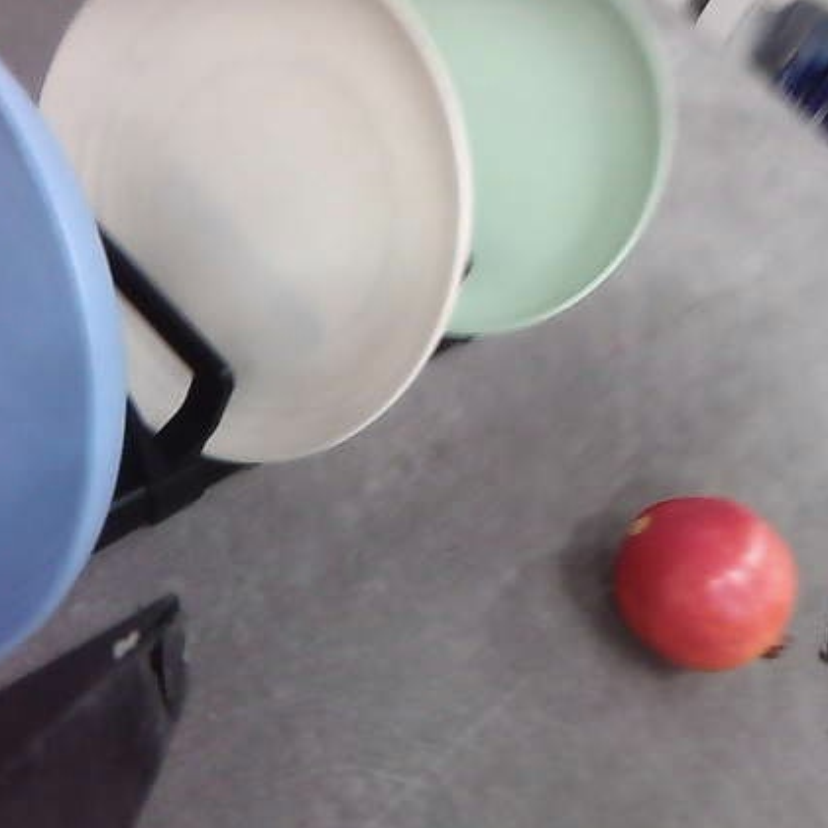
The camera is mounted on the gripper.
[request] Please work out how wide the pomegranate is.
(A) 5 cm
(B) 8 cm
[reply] (B)
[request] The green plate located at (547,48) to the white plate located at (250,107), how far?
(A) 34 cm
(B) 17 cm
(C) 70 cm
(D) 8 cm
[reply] (B)
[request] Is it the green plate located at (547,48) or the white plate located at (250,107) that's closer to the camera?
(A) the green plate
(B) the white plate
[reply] (B)
